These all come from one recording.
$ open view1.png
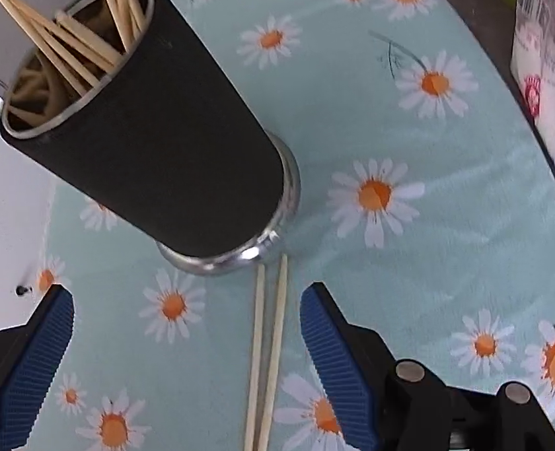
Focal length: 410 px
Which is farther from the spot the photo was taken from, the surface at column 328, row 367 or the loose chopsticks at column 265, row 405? loose chopsticks at column 265, row 405
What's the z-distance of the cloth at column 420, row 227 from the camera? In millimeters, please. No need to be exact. 237
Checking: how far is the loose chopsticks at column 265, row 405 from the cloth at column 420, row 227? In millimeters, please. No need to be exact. 138
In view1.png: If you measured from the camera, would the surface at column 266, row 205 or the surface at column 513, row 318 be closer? surface at column 513, row 318
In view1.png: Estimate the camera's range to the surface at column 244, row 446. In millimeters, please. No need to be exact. 217
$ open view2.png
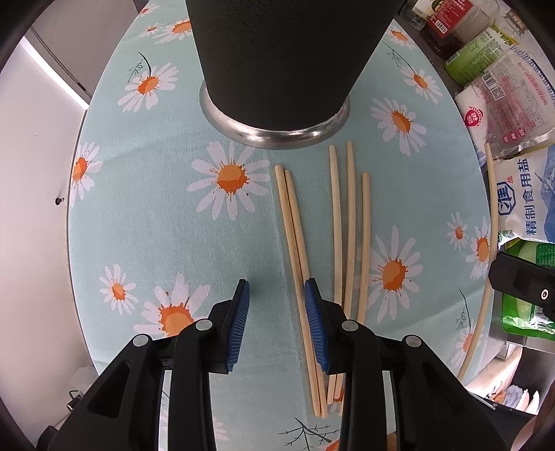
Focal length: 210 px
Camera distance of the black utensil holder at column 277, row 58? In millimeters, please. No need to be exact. 68
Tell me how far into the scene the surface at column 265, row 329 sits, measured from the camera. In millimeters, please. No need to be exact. 129
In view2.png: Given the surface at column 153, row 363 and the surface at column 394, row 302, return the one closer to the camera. surface at column 153, row 363
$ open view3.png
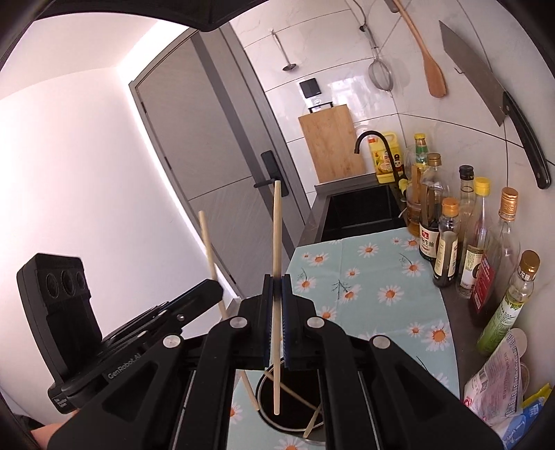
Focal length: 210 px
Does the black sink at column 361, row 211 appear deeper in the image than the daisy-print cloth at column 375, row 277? yes
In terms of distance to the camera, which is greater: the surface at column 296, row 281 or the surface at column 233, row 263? surface at column 233, row 263
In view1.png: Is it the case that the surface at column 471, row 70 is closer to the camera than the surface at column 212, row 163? no
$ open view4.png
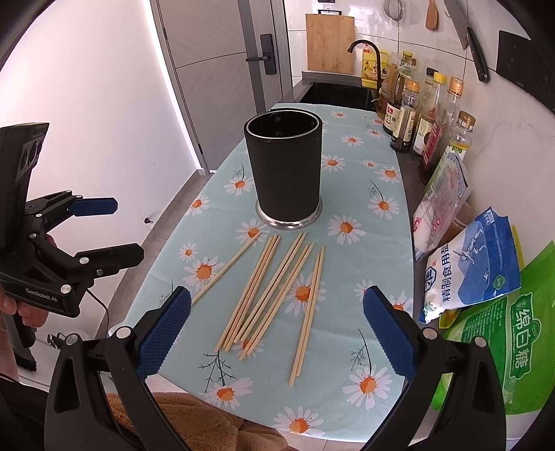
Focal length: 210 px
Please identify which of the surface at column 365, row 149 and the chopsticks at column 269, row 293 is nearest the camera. chopsticks at column 269, row 293
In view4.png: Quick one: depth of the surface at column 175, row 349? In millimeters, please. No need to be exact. 243
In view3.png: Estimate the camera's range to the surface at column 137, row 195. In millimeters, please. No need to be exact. 1227
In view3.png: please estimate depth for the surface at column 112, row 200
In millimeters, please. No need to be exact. 1051
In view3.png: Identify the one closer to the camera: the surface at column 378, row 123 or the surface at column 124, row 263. surface at column 378, row 123
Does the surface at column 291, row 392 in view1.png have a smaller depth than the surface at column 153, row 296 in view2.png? no
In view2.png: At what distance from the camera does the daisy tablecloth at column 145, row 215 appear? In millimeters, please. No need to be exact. 127
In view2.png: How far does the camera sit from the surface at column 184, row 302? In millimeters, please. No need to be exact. 125
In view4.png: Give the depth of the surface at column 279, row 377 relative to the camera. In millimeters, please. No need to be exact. 217
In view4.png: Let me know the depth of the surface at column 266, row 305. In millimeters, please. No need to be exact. 277
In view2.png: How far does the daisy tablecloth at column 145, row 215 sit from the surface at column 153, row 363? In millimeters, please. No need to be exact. 101
